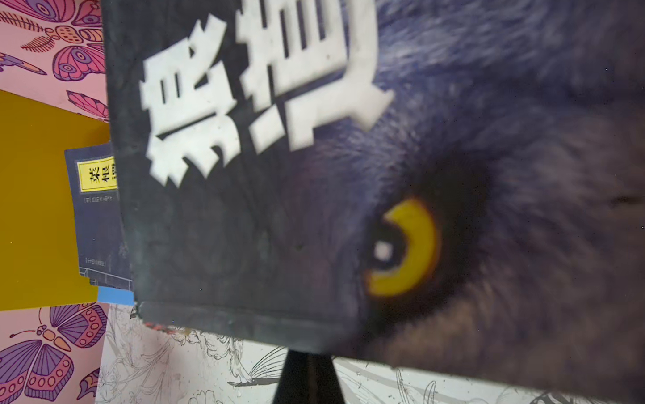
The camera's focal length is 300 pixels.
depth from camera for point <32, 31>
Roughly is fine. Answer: 37 centimetres
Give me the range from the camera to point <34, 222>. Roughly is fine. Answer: 30 centimetres
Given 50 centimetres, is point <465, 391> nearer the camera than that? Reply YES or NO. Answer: YES
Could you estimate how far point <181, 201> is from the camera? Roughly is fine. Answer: 10 centimetres
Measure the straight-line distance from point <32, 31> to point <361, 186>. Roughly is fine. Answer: 54 centimetres
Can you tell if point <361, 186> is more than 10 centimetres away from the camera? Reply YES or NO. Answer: NO
